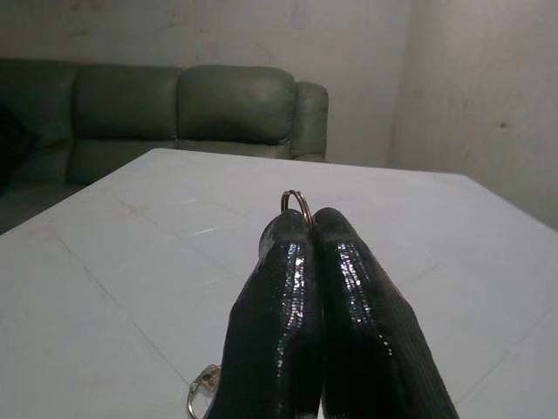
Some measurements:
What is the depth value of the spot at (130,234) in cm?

around 44.3 centimetres

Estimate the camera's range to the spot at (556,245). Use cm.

around 49.5 centimetres

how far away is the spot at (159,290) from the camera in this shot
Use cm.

around 34.0 centimetres

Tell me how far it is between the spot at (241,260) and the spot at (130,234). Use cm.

around 15.2 centimetres

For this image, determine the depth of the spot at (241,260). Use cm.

around 39.9 centimetres

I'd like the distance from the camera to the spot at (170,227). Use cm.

around 46.8 centimetres

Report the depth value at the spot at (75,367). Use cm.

around 25.0 centimetres

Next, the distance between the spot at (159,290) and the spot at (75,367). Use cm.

around 10.0 centimetres

